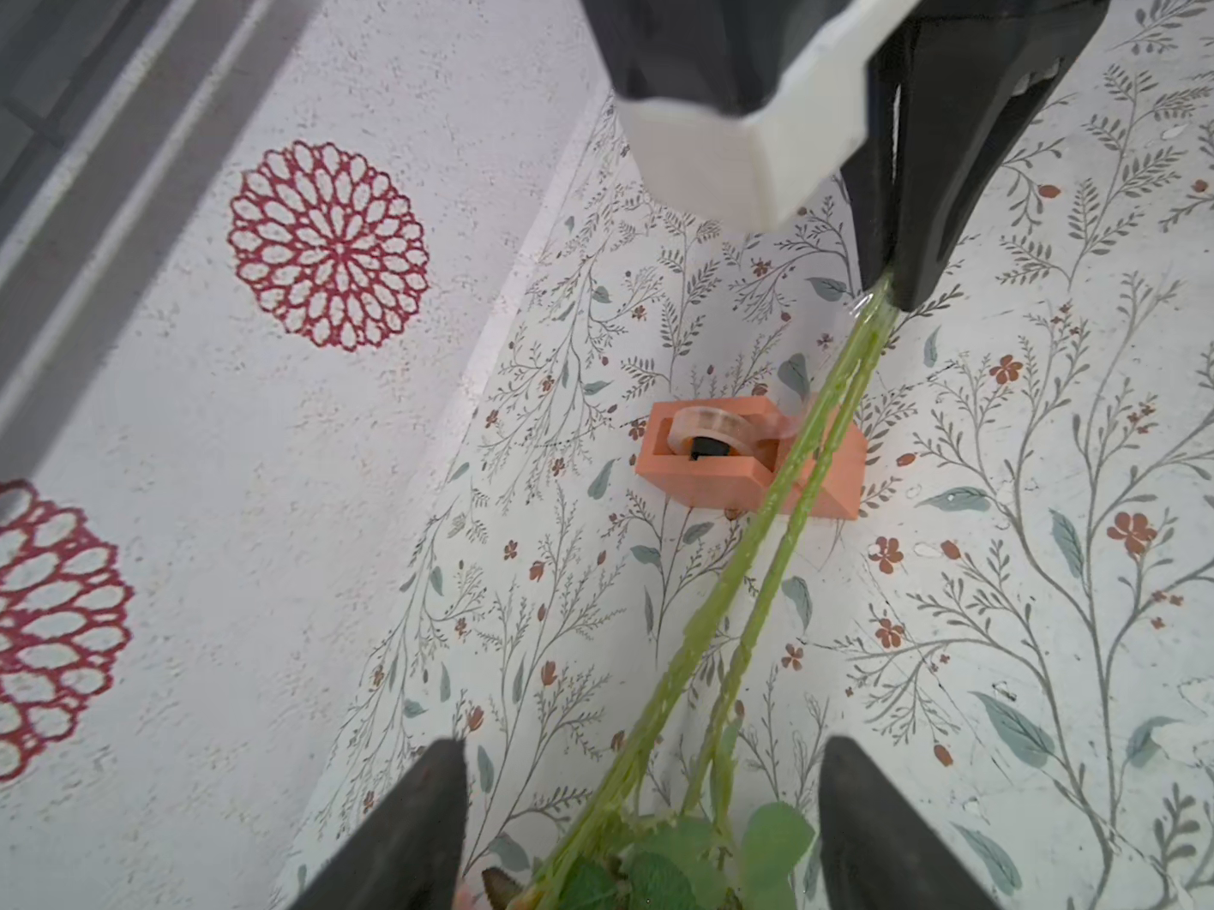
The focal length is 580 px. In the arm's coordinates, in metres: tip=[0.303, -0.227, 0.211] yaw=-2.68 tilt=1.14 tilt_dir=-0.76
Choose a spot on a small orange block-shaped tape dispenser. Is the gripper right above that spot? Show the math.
Small orange block-shaped tape dispenser: at (715, 482)
Going straight down, the gripper lands at: (960, 796)
Offset right in the image ≈ -0.079 m
Offset up in the image ≈ 0.142 m
Image right, in the arm's axes = (cos(yaw), sin(yaw)) = (cos(-2.68), sin(-2.68)) = (-0.895, -0.445)
Image up, in the arm's axes = (-sin(yaw), cos(yaw)) = (0.445, -0.895)
Move = offset right × image right + offset up × image up = -0.079 × (-0.895, -0.445) + 0.142 × (0.445, -0.895) = (0.134, -0.092) m
Goal = tip + move = (0.303, -0.227) + (0.134, -0.092) = (0.437, -0.319) m
Length of the move = √(0.134² + (-0.092)²) = 0.163 m
Lined up (within 0.02 m)? 0.163 ≥ 0.02, so no
